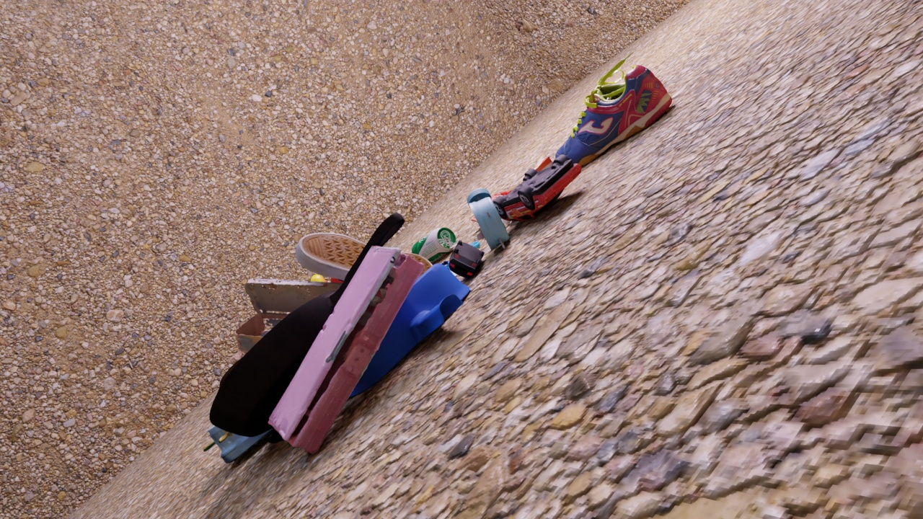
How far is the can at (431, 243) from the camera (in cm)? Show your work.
Endpoints: (414, 253), (450, 229)
Physical size ≈ 8.5 cm
Size in the image = √((450 - 414)² + (253 - 229)²) = 43 px
Focal length ≈ 660 px
Depth = focal length × physical size / size in the image = 660 × 8.5 / 43 = 130.5 cm
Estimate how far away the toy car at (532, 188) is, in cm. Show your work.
Endpoints: (500, 216), (574, 162)
Physical size ≈ 12.9 cm
Size in the image = √((574 - 500)² + (216 - 162)²) = 92 px
Depth = focal length × physical size / size in the image = 660 × 12.9 / 92 = 92.5 cm
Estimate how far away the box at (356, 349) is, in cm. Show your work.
Endpoints: (403, 252), (287, 442)
Physical size ≈ 24.3 cm
Size in the image = √((403 - 287)² + (442 - 252)²) = 223 px
Depth = focal length × physical size / size in the image = 660 × 24.3 / 223 = 71.9 cm
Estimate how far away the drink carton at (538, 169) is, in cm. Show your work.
Endpoints: (495, 201), (552, 160)
Physical size ≈ 11.4 cm
Size in the image = √((552 - 495)² + (201 - 160)²) = 70 px
Depth = focal length × physical size / size in the image = 660 × 11.4 / 70 = 107.5 cm
